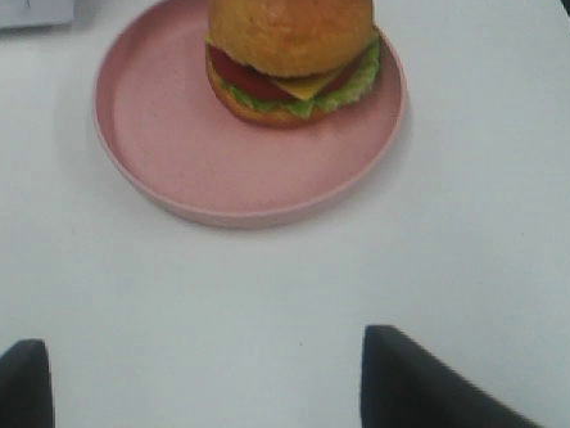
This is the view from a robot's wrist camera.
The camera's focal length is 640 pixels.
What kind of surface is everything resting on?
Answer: Things are resting on a plain, pale, whitish surface.
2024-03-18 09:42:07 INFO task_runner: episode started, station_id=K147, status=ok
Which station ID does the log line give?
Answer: K147
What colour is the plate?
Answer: Pink
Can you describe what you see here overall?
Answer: A burger with lettuce, cheese and a red layer sits on a round pink plate on a pale surface. Two dark gripper fingers show at the bottom corners, and part of a greyish object is visible at the top left.
how far left or right do the fingers have to go to be in line with the burger at (293, 27)
Answer: Right by 2.5 in.
Estimate how far the plate at (170, 130) sits to the left or right of the gripper tips.
Answer: Left by 0.4 in.
